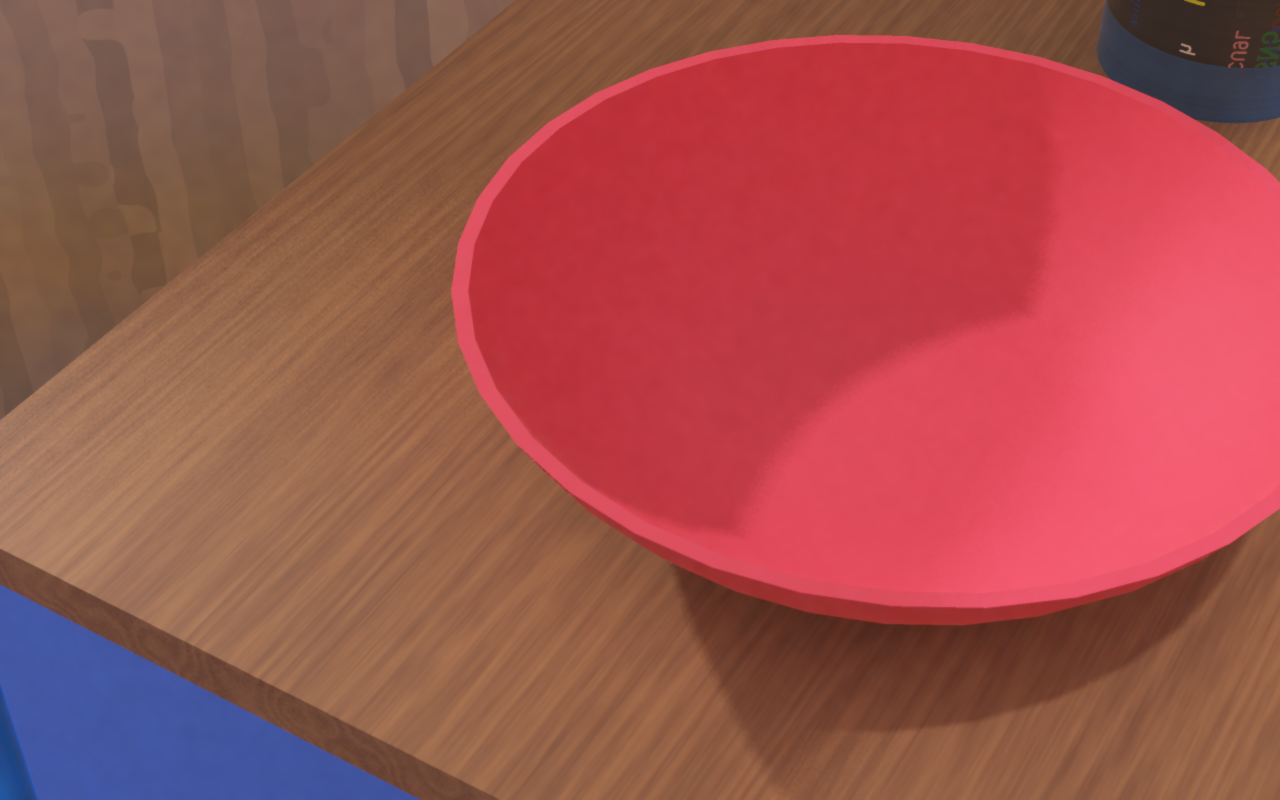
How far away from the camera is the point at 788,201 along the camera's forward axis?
417 mm

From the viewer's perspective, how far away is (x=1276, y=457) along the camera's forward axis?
338 millimetres

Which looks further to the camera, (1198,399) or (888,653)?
(1198,399)

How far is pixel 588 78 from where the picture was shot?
1.559 ft

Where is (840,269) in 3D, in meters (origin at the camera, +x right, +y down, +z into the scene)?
(0.042, -0.027, 0.414)

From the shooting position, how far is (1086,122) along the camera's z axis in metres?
0.408

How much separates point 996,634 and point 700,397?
0.076m

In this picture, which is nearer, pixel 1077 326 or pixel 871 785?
pixel 871 785

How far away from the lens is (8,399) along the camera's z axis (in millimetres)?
998

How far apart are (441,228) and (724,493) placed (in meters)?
0.103

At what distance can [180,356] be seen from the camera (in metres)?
0.400

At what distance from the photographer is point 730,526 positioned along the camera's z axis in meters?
0.359

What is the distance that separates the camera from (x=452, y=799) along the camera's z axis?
0.328 m

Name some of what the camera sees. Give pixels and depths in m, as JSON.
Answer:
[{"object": "bowl", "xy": [887, 325], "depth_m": 0.402}]

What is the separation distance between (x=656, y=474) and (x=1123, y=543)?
0.275ft

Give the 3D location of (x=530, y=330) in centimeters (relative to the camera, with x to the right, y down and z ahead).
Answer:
(-2.0, -1.3, 37.2)

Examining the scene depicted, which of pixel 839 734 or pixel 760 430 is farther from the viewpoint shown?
pixel 760 430

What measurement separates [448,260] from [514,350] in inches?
2.64
